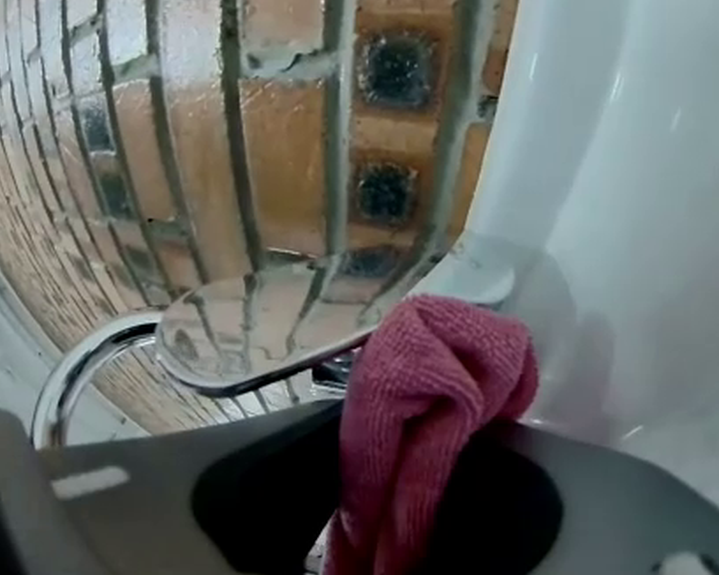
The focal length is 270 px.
Please tell me whether the spot at pixel (x=580, y=64) or the spot at pixel (x=425, y=182) is farther from the camera.
Answer:
The spot at pixel (x=425, y=182) is more distant.
Please tell me the depth of the spot at pixel (x=404, y=27) as seen from the camera. No need to be exact.
Answer:
Around 9 cm.
The spot at pixel (x=545, y=383) closer than the spot at pixel (x=279, y=261)?
Answer:
Yes.
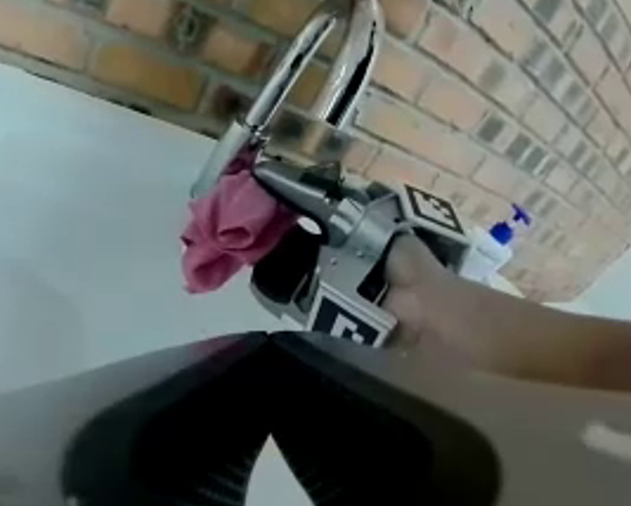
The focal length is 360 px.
Please tell me whether the faucet @ (x=343, y=62) or the spot at pixel (x=206, y=13) is farther from the camera.
Answer:
The spot at pixel (x=206, y=13) is more distant.
Please tell me the depth of the cloth @ (x=232, y=221) as seen from the camera. No need to be exact.
Answer:
Around 28 cm.
The spot at pixel (x=421, y=280) closer than the spot at pixel (x=454, y=55)?
Answer:
Yes.
